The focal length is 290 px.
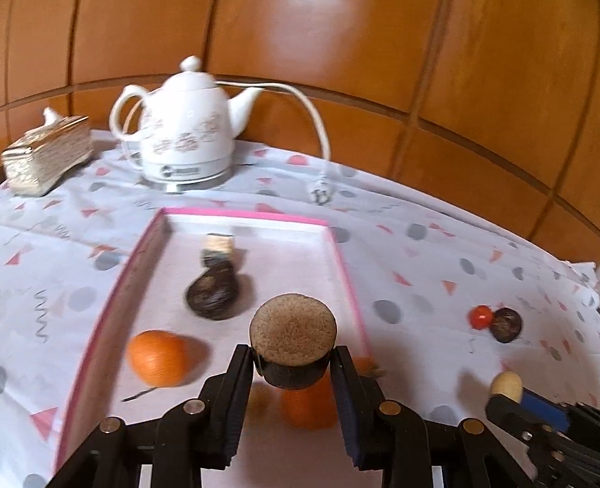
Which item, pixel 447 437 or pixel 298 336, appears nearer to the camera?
pixel 447 437

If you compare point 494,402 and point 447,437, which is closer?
point 447,437

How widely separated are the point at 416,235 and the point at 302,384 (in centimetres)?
34.0

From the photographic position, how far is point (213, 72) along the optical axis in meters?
0.436

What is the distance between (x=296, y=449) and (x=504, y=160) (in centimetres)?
59.1

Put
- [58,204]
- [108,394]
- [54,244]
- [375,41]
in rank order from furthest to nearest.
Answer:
[375,41]
[58,204]
[54,244]
[108,394]

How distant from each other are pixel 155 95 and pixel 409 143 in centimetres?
42.8

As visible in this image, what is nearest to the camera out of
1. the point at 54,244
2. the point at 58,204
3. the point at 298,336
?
the point at 298,336

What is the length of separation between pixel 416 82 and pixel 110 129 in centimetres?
63.0

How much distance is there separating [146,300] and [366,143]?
43.1cm

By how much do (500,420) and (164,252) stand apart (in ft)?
1.033

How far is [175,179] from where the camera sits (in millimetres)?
373

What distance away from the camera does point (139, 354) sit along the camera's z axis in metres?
0.138

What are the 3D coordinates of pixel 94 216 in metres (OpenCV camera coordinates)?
(-0.262, -0.043, 0.296)

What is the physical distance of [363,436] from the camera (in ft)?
0.211

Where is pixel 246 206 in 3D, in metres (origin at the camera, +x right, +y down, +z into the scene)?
(-0.065, -0.047, 0.342)

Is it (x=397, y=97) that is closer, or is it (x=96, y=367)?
(x=96, y=367)

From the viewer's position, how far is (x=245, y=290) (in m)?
0.243

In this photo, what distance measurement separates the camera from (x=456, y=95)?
15.72 inches

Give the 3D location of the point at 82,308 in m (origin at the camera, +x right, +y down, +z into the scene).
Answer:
(-0.189, 0.050, 0.189)

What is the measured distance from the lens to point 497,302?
1.089 feet

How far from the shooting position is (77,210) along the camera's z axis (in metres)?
0.301

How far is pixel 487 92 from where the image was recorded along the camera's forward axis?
37.9cm
